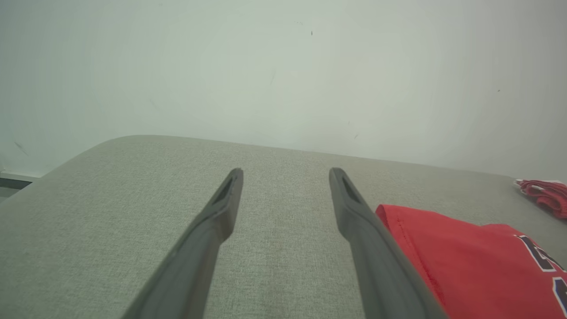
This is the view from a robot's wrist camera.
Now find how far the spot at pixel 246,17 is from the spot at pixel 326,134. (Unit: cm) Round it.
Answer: 37
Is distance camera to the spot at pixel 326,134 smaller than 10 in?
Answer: no
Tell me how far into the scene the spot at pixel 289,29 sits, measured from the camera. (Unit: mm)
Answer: 528
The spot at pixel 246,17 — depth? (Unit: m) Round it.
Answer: 0.51
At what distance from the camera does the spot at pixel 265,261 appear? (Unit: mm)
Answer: 220
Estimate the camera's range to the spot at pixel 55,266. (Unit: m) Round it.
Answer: 0.19
